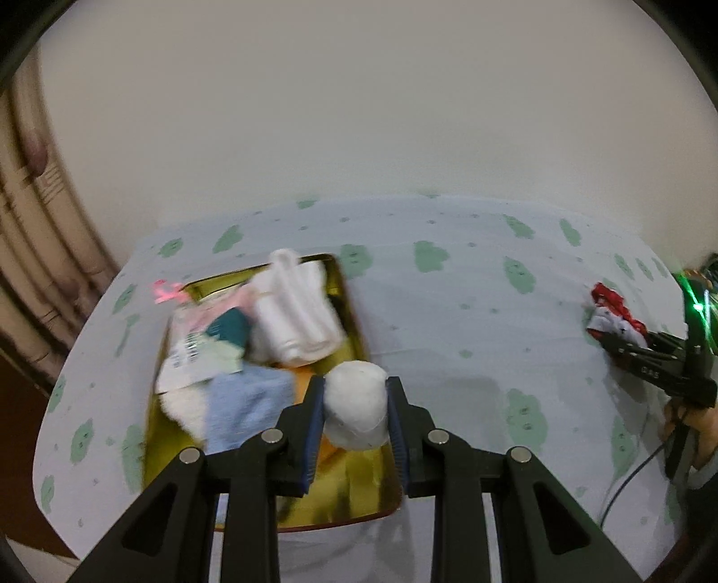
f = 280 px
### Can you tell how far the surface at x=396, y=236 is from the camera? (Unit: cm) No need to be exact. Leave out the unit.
33

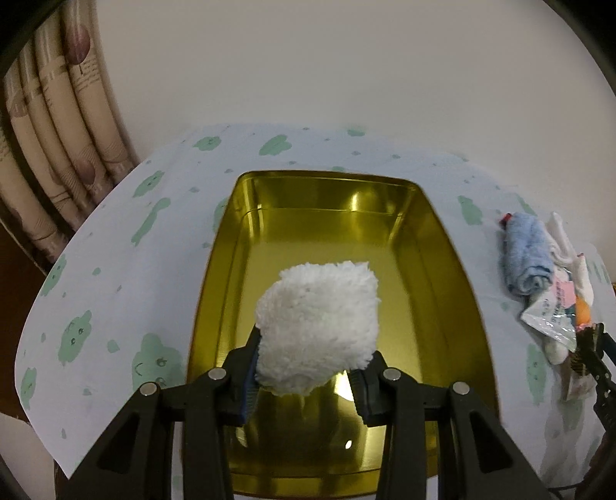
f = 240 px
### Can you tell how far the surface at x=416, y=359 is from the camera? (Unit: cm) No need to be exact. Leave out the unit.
14

